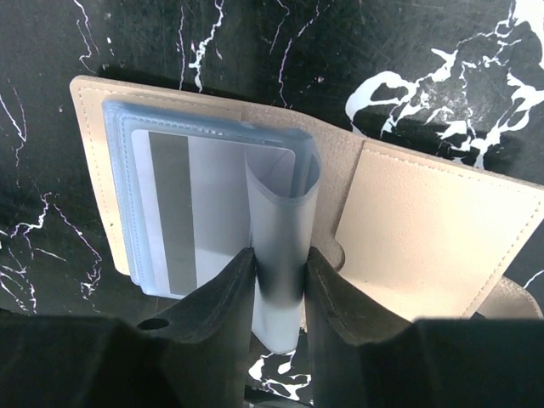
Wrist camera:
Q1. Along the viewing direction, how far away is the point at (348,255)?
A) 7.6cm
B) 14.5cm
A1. B)

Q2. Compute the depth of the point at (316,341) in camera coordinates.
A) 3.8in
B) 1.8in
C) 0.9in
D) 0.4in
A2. A)

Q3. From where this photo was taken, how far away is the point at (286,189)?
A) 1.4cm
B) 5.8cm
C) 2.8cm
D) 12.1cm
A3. D)

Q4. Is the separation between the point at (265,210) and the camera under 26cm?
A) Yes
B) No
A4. A)

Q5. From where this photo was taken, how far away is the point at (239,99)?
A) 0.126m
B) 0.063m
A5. A)

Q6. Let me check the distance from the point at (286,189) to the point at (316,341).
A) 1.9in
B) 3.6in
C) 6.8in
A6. A)

